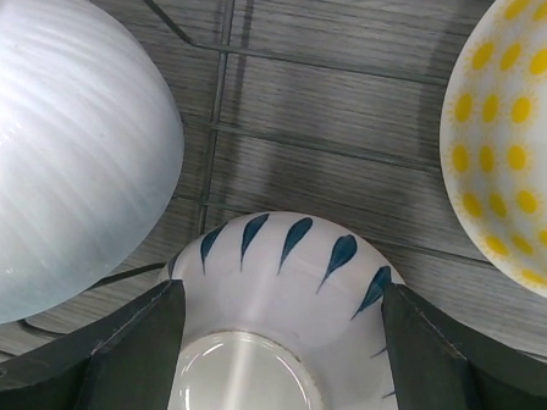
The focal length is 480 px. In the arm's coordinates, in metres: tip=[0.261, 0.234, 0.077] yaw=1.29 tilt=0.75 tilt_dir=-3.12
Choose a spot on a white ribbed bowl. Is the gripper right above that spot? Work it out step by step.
White ribbed bowl: at (39, 126)
Where the gripper would land: (281, 296)
Offset right in the picture ≈ -0.052 m
Offset up in the picture ≈ 0.050 m
Picture right, in the arm's axes = (cos(yaw), sin(yaw)) = (cos(1.29), sin(1.29)) = (0.277, 0.961)
Picture up, in the arm's axes = (-sin(yaw), cos(yaw)) = (-0.961, 0.277)
Move = offset right × picture right + offset up × picture up = -0.052 × (0.277, 0.961) + 0.050 × (-0.961, 0.277) = (-0.062, -0.036) m
New position = tip + move = (0.261, 0.234) + (-0.062, -0.036) = (0.199, 0.198) m
Distance to move = √((-0.062)² + (-0.036)²) = 0.072 m
Lined up (within 0.02 m)? 0.072 ≥ 0.02, so no
